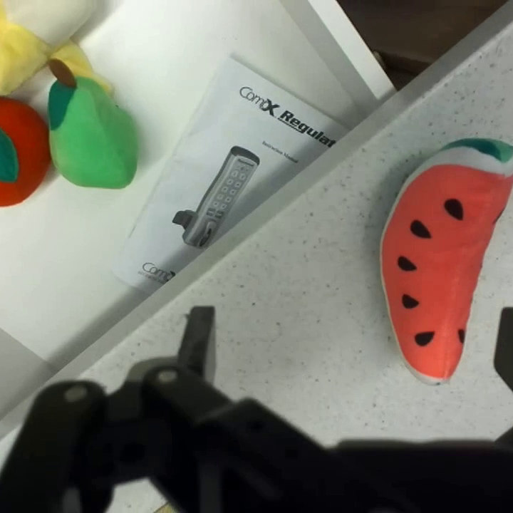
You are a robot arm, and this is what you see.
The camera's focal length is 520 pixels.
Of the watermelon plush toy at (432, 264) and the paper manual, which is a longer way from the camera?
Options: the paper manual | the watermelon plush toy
the paper manual
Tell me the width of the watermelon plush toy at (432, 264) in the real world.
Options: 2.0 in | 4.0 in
2.0 in
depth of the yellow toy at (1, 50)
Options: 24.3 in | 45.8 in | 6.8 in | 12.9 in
12.9 in
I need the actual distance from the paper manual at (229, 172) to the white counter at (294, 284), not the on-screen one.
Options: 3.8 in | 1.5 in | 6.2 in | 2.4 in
6.2 in
